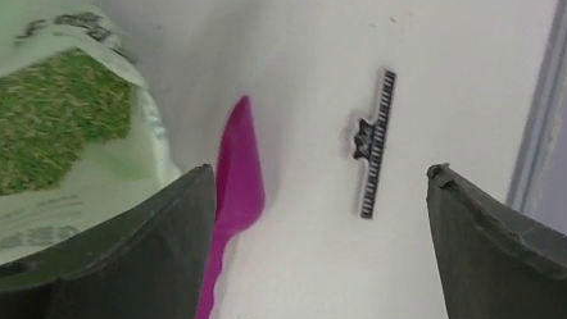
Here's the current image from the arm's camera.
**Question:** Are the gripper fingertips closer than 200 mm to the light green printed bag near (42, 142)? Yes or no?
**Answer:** no

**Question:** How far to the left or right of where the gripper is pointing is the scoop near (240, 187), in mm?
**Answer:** left by 67 mm

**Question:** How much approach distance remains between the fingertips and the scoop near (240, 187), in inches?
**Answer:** approx. 5 in

